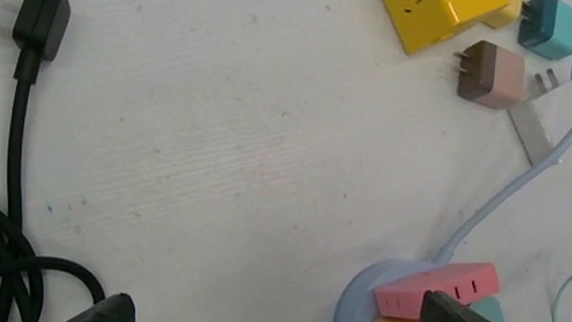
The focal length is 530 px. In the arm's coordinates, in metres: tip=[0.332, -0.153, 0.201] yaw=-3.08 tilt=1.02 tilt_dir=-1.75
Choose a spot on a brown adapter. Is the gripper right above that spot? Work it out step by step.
Brown adapter: pixel (492, 71)
Going straight down, the gripper lands at: (177, 290)
Error right in the picture ≈ 0.226 m
Error up in the picture ≈ 0.164 m
Picture right, in the arm's axes = (cos(yaw), sin(yaw)) = (cos(-3.08), sin(-3.08)) = (-0.998, -0.062)
Picture up, in the arm's axes = (-sin(yaw), cos(yaw)) = (0.062, -0.998)
Move = error right × picture right + error up × picture up = 0.226 × (-0.998, -0.062) + 0.164 × (0.062, -0.998) = (-0.215, -0.178) m
Target = tip + move = (0.332, -0.153) + (-0.215, -0.178) = (0.117, -0.331) m
Length of the move = √((-0.215)² + (-0.178)²) = 0.279 m
Lined up (within 0.02 m)? 0.279 ≥ 0.02, so no
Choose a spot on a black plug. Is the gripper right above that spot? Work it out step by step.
Black plug: pixel (35, 16)
Going straight down, the gripper lands at: (177, 290)
Error right in the picture ≈ -0.084 m
Error up in the picture ≈ 0.141 m
Picture right, in the arm's axes = (cos(yaw), sin(yaw)) = (cos(-3.08), sin(-3.08)) = (-0.998, -0.062)
Picture up, in the arm's axes = (-sin(yaw), cos(yaw)) = (0.062, -0.998)
Move = error right × picture right + error up × picture up = -0.084 × (-0.998, -0.062) + 0.141 × (0.062, -0.998) = (0.093, -0.136) m
Target = tip + move = (0.332, -0.153) + (0.093, -0.136) = (0.425, -0.289) m
Length of the move = √(0.093² + (-0.136)²) = 0.165 m
Lined up (within 0.02 m)? 0.165 ≥ 0.02, so no
